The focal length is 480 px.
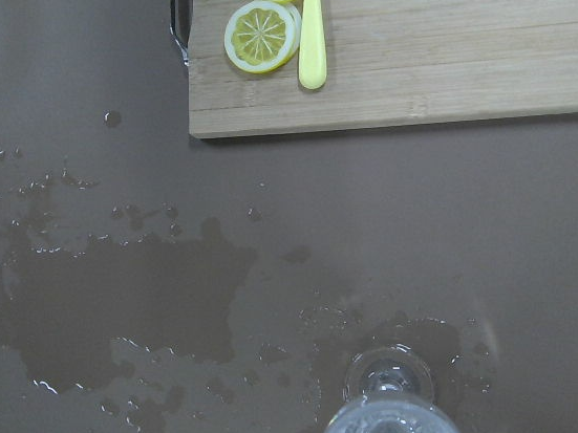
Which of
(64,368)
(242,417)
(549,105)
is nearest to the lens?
(549,105)

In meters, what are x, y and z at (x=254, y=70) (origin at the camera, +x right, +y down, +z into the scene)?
(-0.028, -0.117, 0.388)

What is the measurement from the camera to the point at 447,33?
1.218 feet

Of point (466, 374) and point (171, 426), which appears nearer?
point (466, 374)

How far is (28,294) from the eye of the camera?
43.6 centimetres

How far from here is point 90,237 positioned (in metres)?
0.429

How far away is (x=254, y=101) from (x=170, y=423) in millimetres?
276

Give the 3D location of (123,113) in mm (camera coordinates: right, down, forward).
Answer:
(-147, -91, 433)

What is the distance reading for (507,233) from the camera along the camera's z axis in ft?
1.206

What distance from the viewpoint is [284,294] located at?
0.395 meters

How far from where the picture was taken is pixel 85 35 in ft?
1.464

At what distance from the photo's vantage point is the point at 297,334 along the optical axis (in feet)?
1.283

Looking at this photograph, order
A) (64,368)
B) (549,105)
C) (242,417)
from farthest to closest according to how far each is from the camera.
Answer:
1. (64,368)
2. (242,417)
3. (549,105)

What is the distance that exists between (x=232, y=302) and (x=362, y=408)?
0.171m

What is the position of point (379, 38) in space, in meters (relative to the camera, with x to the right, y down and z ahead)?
(0.071, -0.140, 0.380)

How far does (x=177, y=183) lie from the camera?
1.372 feet

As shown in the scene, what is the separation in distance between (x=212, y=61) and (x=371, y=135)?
14.6 centimetres

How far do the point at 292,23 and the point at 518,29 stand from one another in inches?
6.80

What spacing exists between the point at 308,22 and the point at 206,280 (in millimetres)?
226

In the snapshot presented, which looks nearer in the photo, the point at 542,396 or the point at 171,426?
the point at 542,396

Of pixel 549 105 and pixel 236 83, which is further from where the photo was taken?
pixel 236 83

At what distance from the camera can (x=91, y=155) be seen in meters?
0.435

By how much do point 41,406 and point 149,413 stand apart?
0.333ft
